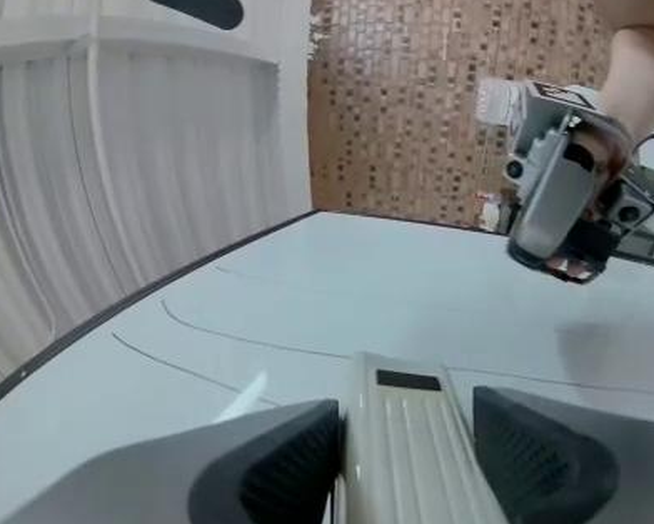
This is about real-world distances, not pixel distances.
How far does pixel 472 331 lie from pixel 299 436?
0.669 ft

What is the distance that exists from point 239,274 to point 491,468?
13.15 inches

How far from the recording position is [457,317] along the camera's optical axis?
0.23 m

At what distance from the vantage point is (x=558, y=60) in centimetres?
92.4

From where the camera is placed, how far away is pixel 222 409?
0.16 meters

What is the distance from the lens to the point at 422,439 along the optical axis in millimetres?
80

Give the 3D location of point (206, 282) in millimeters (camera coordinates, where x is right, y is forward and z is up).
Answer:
(-155, 327, -26)

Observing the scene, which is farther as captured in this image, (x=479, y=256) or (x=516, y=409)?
(x=479, y=256)

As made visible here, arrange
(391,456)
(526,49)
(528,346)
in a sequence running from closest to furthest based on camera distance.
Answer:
1. (391,456)
2. (528,346)
3. (526,49)

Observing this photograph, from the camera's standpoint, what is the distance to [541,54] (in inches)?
37.98

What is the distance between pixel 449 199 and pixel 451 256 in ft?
5.32

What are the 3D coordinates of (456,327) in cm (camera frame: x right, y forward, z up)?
(12.4, 21.9, -6.6)

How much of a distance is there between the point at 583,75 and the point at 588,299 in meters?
1.95

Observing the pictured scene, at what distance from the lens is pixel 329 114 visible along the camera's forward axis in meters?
1.83

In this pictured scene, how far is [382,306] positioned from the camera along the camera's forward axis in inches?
10.33

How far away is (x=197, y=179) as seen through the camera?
179.3 cm

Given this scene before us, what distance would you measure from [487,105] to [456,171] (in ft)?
1.88

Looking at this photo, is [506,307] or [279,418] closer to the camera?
[279,418]

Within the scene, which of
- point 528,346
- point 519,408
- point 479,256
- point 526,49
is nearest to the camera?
point 519,408

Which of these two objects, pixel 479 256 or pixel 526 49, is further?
pixel 526 49

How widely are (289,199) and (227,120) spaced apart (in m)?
0.84

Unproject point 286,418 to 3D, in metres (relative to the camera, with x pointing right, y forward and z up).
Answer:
(-0.016, 0.079, -0.052)

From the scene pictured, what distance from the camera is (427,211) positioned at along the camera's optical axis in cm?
186.0
